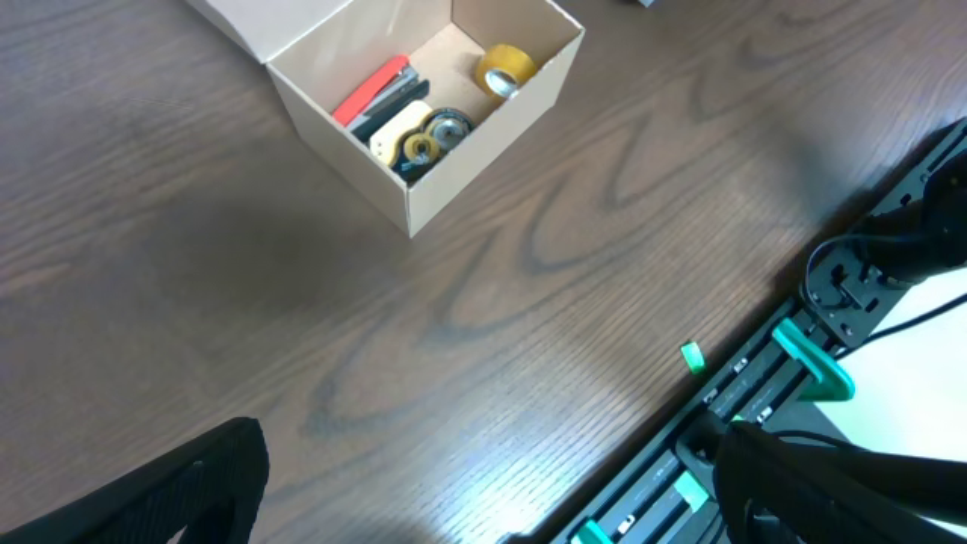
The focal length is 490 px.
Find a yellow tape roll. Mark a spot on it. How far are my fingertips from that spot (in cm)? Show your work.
Where the fingertips would meet: at (482, 446), depth: about 9.5 cm
Yellow tape roll: at (505, 68), depth: about 41.2 cm
Ahead = object depth - fingertip depth = 41.2 - 9.5 = 31.7 cm
Right of the fingertips: about 1.6 cm
Down from the fingertips: about -20.5 cm
Straight-line distance = sqrt(ahead^2 + right^2 + down^2) = sqrt(31.7^2 + 1.6^2 + (-20.5)^2) = 37.8 cm
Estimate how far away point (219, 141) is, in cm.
41.7
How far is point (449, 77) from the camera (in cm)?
45.7
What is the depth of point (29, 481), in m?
0.337
